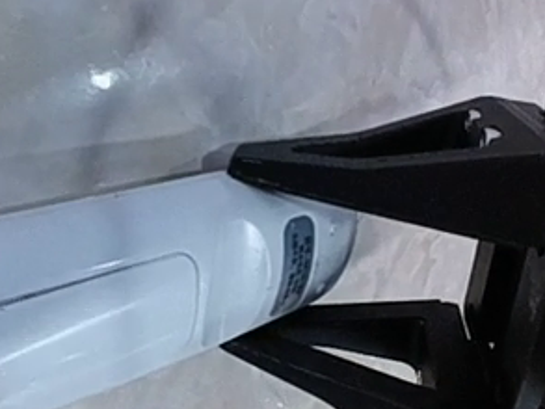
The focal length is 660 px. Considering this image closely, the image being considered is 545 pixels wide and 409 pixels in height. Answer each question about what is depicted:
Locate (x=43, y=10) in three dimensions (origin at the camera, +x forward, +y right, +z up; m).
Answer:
(0.130, -0.048, 0.042)

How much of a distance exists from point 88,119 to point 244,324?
0.063 meters

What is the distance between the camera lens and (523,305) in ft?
0.497

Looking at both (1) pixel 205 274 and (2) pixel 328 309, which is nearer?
(1) pixel 205 274

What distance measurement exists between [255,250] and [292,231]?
14 mm

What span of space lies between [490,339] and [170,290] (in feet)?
0.327

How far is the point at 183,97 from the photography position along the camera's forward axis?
0.163m

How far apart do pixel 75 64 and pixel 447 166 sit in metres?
0.084

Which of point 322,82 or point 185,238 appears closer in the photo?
point 185,238

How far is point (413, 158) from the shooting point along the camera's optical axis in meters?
0.143

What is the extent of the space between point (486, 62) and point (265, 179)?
0.184 meters

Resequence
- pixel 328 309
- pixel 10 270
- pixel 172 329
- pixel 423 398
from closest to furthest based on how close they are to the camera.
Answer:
pixel 10 270, pixel 172 329, pixel 423 398, pixel 328 309

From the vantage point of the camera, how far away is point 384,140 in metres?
0.170

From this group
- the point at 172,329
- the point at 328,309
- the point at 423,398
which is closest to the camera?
the point at 172,329

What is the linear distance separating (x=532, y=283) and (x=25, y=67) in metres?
0.124

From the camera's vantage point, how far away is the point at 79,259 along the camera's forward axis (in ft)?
0.393

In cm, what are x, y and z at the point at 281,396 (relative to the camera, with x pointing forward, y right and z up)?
(21.6, 0.4, -6.5)

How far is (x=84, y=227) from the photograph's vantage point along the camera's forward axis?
0.406ft

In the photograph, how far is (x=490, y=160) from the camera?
136 mm

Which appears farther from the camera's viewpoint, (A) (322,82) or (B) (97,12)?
(A) (322,82)

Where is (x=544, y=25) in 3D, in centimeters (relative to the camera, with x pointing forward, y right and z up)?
(35.8, 16.3, 10.4)

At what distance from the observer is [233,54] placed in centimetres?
17.4

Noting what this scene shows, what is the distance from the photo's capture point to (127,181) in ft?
0.505
